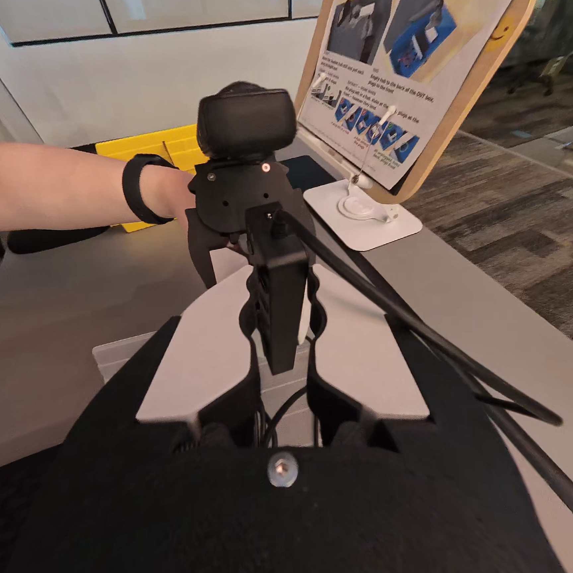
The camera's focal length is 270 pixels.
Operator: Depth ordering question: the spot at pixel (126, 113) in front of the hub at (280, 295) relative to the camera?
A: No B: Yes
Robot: A
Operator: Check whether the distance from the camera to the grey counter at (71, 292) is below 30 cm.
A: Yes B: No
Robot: B
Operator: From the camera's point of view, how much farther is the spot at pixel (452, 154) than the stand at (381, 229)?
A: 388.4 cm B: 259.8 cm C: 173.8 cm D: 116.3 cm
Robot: C
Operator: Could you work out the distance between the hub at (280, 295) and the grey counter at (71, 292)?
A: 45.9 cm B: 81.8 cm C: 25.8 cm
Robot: A
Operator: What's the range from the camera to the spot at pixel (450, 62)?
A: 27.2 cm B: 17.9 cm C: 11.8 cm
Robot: A
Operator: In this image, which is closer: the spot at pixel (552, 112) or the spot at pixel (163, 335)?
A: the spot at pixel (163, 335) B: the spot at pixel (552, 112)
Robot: A
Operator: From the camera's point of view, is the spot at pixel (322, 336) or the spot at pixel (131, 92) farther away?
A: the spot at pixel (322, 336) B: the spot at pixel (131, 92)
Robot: B
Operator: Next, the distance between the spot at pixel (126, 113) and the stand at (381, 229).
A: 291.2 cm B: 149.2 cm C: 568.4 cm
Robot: A
